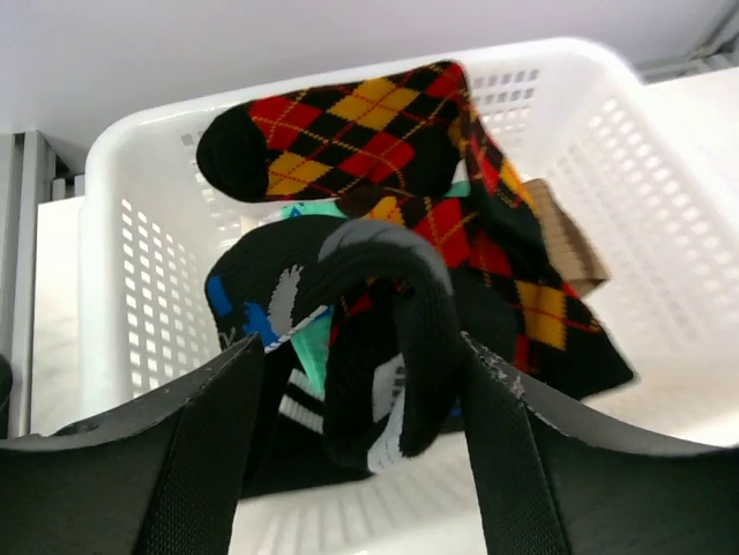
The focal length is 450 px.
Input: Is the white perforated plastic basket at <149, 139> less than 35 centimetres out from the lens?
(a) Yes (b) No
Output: a
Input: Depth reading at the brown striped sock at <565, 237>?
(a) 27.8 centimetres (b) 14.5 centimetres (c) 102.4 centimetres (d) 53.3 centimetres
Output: a
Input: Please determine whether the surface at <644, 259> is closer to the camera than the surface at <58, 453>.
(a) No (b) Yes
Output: a
